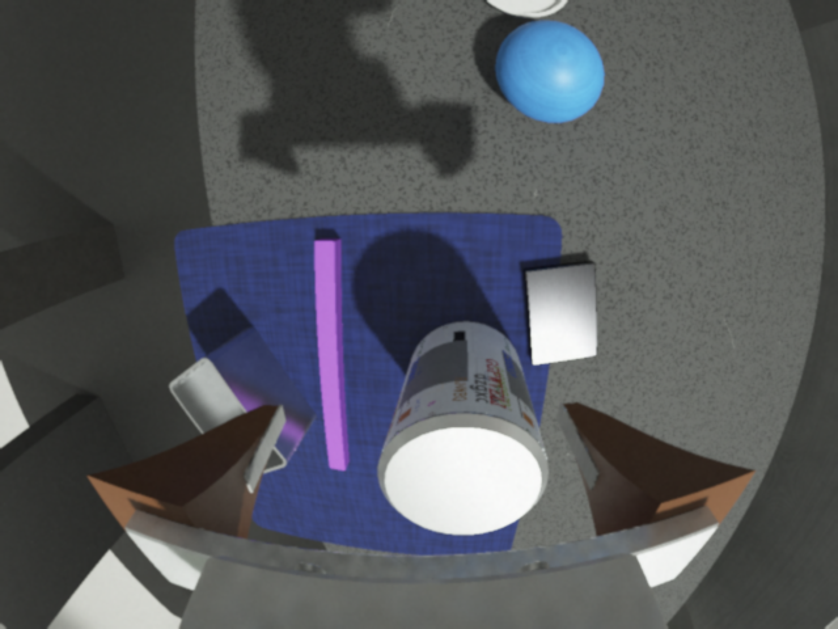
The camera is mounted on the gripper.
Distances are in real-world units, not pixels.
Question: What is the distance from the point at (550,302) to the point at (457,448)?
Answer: approx. 11.9 centimeters

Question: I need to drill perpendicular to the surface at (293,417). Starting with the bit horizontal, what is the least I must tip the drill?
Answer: approx. 0 degrees

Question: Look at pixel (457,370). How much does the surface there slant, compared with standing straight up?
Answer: approx. 0 degrees

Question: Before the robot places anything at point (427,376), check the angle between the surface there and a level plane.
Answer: approx. 90 degrees

